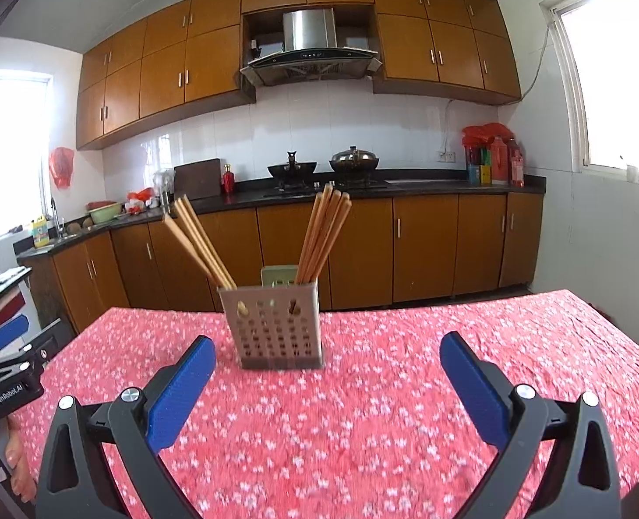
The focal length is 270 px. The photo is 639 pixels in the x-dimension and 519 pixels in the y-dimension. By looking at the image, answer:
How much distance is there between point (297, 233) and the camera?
151.5 cm

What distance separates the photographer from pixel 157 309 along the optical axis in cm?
170.8

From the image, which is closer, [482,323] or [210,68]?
[482,323]

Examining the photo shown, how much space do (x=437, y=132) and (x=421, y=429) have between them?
2.140 metres

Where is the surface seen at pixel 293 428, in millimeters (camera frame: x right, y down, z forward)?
(-33, 204, 280)

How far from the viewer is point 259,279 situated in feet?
5.291

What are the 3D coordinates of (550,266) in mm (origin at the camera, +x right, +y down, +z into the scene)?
(1632, 55, 1399)

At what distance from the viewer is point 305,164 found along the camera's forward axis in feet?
5.141

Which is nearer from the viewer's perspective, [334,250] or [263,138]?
[334,250]

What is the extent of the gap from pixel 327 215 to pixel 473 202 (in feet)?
4.969

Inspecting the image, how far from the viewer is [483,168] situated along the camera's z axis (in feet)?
5.509

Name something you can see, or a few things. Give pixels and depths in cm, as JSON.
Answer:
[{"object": "perforated utensil holder", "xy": [276, 329], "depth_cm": 36.2}, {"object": "red flowered tablecloth", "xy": [372, 433], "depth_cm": 26.4}, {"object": "kitchen counter", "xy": [417, 186], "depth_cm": 153.7}]

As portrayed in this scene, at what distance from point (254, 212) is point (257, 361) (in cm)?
120.0

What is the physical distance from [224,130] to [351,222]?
1276 millimetres

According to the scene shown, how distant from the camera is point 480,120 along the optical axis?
1763 millimetres

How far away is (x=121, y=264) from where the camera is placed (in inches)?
62.84

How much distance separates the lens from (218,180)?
1.908m

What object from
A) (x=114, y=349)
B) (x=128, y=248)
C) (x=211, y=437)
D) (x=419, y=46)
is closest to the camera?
(x=211, y=437)
